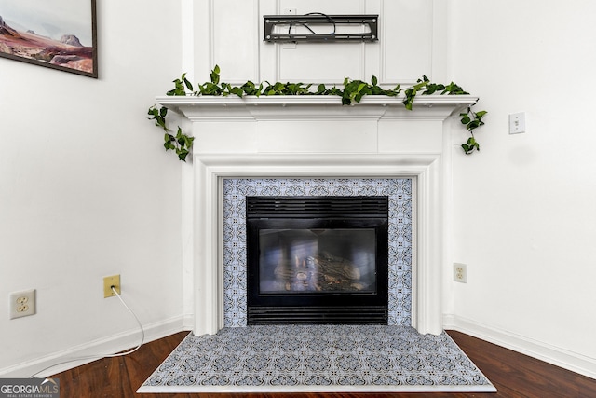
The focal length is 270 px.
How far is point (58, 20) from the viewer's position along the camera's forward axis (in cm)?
126

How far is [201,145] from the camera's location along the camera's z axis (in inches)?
60.8

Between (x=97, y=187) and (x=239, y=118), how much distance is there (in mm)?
818

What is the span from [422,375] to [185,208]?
152 cm

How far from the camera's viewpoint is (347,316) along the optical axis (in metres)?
1.68

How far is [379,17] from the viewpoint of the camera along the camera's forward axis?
1.62 metres

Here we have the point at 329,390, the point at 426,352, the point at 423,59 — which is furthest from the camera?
the point at 423,59

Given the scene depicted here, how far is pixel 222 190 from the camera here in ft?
5.37

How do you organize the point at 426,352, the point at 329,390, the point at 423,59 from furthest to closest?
1. the point at 423,59
2. the point at 426,352
3. the point at 329,390

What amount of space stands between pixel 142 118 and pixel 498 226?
6.81 ft

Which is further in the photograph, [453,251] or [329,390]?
[453,251]

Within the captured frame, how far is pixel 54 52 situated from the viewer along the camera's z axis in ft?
4.13

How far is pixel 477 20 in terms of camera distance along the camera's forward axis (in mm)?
1545

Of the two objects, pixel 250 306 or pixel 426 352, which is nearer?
pixel 426 352

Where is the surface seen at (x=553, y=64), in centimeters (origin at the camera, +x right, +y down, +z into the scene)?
(124, -65, 130)

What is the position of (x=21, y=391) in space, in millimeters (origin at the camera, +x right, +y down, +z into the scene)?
(-1154, 805, 1121)

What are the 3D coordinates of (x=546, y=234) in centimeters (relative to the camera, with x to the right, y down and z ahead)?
(124, 18, 134)

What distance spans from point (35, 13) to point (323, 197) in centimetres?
165

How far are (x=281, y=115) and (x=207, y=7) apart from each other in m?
0.82

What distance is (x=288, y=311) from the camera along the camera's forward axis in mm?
1696

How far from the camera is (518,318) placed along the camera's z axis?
143 cm

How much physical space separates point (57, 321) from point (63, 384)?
279 millimetres
